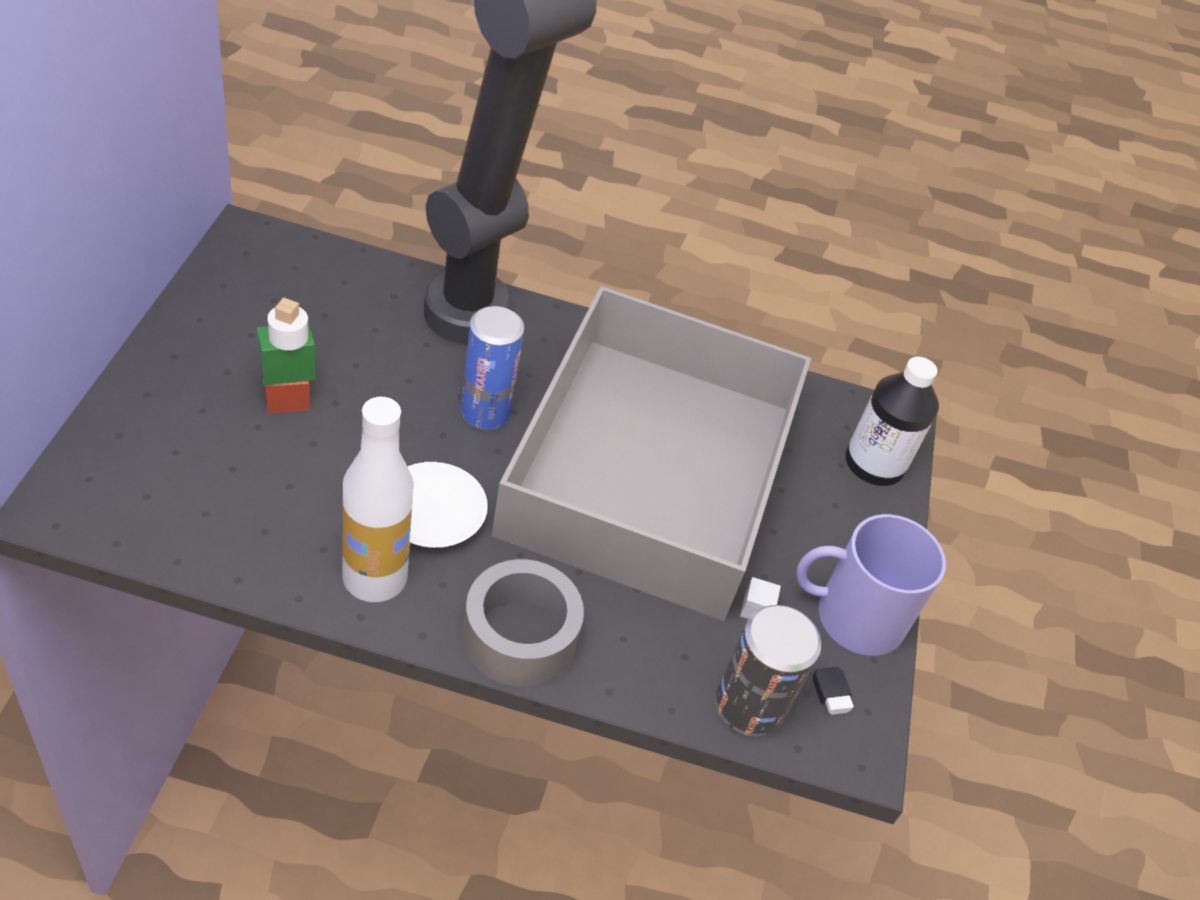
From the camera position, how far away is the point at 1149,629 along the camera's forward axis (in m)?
2.38

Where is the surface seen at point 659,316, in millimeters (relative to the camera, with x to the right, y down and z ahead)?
(65, -145, 1371)

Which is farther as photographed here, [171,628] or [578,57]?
[578,57]

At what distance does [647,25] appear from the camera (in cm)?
350.8

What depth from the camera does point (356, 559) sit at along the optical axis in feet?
3.67

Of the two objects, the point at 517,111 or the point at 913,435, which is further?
the point at 913,435

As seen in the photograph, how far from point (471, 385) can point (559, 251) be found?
1.59 m

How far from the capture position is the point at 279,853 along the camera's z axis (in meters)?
1.85

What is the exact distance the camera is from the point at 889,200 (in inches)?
123.94

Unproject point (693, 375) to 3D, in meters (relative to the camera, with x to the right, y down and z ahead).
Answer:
(0.105, -0.084, 1.416)

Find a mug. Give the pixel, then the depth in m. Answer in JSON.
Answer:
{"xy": [868, 601], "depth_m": 1.156}

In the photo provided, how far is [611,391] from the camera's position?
138.3 centimetres

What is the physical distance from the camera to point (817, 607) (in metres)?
1.24

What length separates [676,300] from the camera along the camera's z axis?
277.8cm

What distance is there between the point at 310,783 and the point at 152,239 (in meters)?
0.95

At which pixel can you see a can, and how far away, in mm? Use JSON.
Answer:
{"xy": [491, 367], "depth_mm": 1247}

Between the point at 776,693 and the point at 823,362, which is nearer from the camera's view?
the point at 776,693

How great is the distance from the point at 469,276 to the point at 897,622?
56.9 cm

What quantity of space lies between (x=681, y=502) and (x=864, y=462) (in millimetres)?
208
